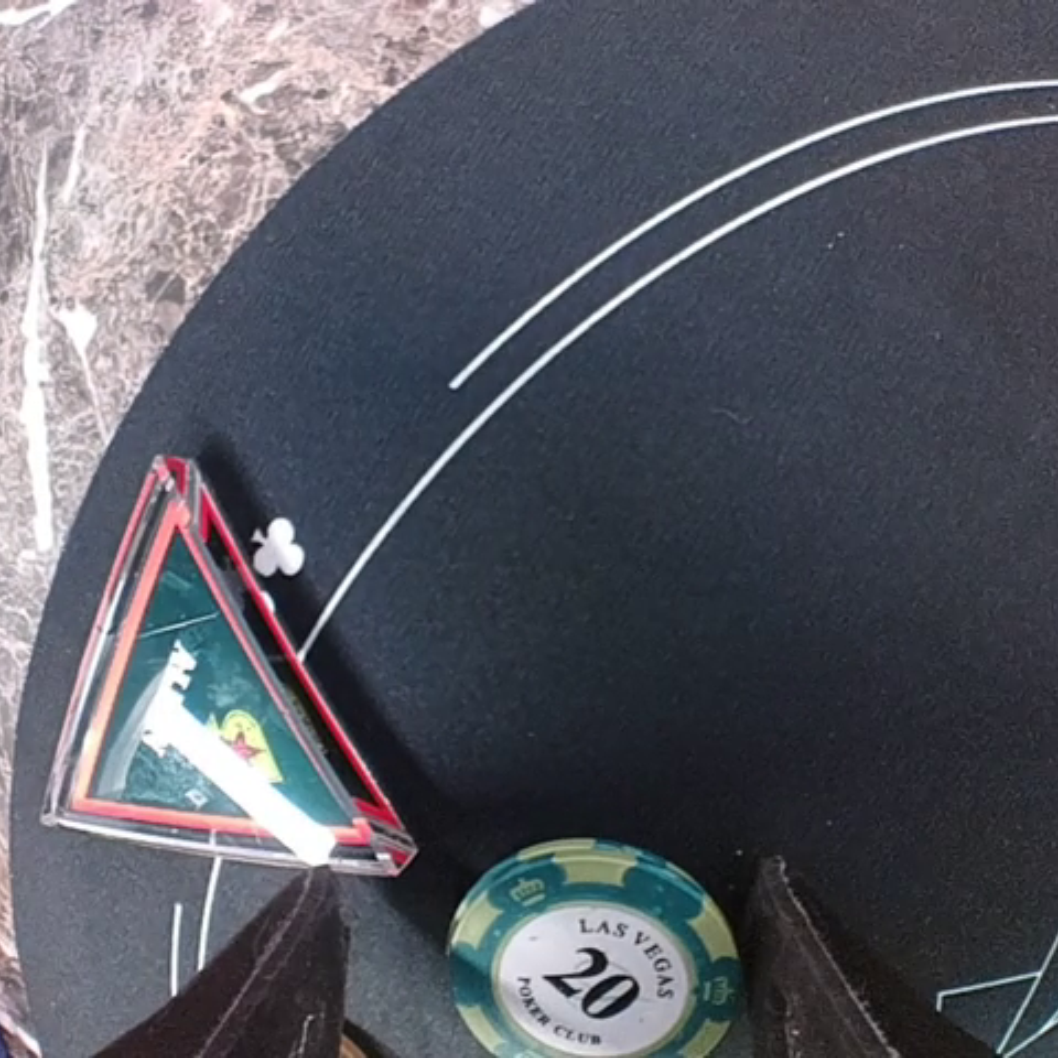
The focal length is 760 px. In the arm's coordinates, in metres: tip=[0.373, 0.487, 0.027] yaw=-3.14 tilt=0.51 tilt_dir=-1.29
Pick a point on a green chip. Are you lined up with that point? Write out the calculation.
Green chip: at (591, 948)
Spot straight below the gripper: (547, 913)
Gap right in the image ≈ 0.007 m
Gap up in the image ≈ -0.003 m
Image right, in the arm's axes = (cos(yaw), sin(yaw)) = (cos(-3.14), sin(-3.14)) = (-1.000, -0.002)
Image up, in the arm's axes = (-sin(yaw), cos(yaw)) = (0.002, -1.000)
Move = gap right × image right + gap up × image up = 0.007 × (-1.000, -0.002) + (-0.003) × (0.002, -1.000) = (-0.007, 0.003) m
Goal = tip + move = (0.373, 0.487) + (-0.007, 0.003) = (0.366, 0.490) m
Length of the move = √((-0.007)² + 0.003²) = 0.008 m
Lined up (within 0.02 m)? 0.008 < 0.02, so yes
